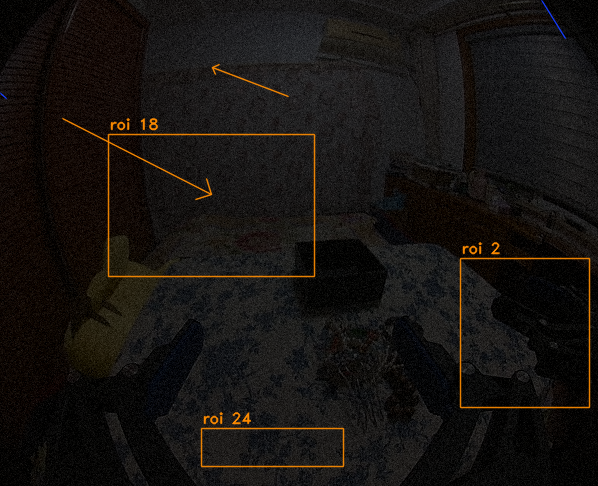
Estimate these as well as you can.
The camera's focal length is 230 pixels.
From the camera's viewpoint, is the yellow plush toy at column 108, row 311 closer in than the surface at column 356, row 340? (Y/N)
N

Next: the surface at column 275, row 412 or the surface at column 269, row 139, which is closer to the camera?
surface at column 275, row 412

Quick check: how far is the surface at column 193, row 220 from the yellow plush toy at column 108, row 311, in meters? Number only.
1.04

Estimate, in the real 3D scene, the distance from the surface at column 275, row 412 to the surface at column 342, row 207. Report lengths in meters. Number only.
2.29

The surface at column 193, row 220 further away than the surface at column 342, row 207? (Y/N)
N

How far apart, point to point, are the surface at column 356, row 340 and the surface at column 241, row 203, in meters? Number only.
2.08

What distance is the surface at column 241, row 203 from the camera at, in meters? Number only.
2.19

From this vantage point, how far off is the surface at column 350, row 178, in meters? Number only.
2.25

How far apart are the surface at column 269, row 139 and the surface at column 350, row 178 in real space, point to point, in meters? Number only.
0.87

